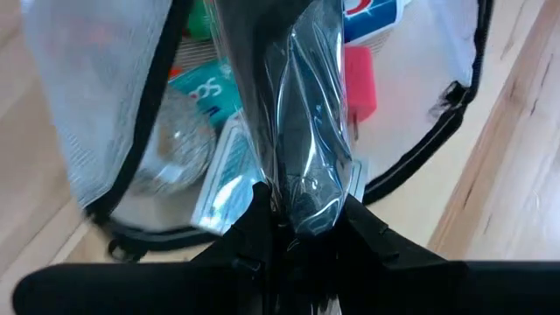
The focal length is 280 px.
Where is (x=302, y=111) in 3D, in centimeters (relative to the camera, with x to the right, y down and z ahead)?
(0.7, -1.4, 8.7)

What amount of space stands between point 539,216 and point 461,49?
0.441 ft

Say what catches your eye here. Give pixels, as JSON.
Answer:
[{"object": "shiny clear wrapper", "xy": [303, 139]}]

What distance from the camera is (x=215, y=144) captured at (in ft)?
0.604

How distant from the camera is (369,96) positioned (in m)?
0.188

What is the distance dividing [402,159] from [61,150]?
232 mm

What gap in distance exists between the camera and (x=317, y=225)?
8.0cm

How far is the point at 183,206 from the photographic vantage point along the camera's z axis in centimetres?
18.4

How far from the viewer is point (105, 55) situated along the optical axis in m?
0.202

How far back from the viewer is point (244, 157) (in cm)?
18.1

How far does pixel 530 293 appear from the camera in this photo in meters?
0.036

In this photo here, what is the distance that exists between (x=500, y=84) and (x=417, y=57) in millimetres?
67

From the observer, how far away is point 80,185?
18.1cm

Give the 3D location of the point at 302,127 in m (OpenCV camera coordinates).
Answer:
(0.007, -0.009, 0.087)

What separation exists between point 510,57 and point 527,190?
105 millimetres
